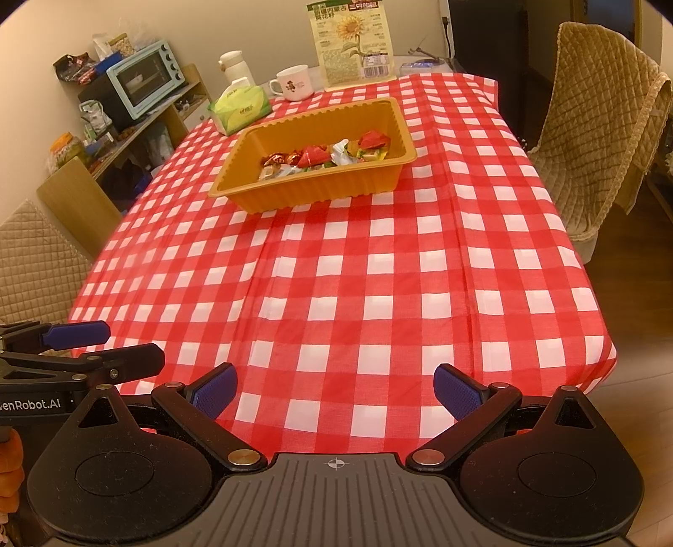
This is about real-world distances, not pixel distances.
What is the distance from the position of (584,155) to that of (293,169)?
2.728 ft

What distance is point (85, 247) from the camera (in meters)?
1.077

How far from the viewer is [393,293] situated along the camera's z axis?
1.027 feet

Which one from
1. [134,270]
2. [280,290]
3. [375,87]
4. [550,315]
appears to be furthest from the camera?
[375,87]

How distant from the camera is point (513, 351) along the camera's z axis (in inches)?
9.67

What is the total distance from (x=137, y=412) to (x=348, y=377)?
213 millimetres

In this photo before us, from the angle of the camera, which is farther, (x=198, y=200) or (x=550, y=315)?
(x=198, y=200)

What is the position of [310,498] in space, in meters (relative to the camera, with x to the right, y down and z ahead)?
(-0.004, 0.036, 0.046)

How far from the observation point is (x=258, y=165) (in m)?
0.508

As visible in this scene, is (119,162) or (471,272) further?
(119,162)

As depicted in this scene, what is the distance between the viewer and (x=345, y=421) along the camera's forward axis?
0.250m

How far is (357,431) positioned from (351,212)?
26.6 cm

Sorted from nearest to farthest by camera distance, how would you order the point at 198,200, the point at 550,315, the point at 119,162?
the point at 550,315, the point at 198,200, the point at 119,162

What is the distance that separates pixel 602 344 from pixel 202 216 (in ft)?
1.912

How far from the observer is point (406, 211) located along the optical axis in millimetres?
375

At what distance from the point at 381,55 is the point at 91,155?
119.9 centimetres

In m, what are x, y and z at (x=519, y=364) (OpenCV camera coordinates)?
(0.162, 0.064, 0.237)

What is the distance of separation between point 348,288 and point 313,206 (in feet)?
0.496

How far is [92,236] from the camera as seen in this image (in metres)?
1.017

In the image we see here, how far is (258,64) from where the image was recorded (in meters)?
1.220

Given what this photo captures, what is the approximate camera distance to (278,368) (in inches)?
11.41

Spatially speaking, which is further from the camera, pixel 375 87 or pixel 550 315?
pixel 375 87

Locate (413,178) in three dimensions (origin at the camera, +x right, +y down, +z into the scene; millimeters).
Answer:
(109, -158, 412)
